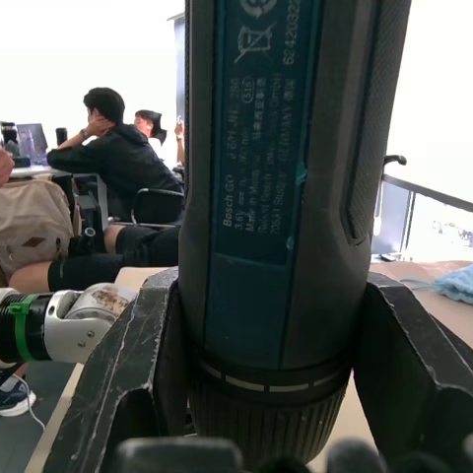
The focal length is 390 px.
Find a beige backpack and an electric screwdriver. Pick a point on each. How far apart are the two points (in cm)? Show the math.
Beige backpack: at (26, 229), depth ≈ 120.4 cm
Electric screwdriver: at (289, 105), depth ≈ 5.7 cm
Gap across the image ≈ 67.6 cm
Depth gap = 120.4 − 5.7 = 114.7 cm
Straight-line distance = √(gap across the image² + depth gap²) = √(67.6² + 114.7²) = 133.1 cm
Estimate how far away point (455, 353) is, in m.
0.06
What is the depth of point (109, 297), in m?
0.34
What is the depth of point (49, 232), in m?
1.25
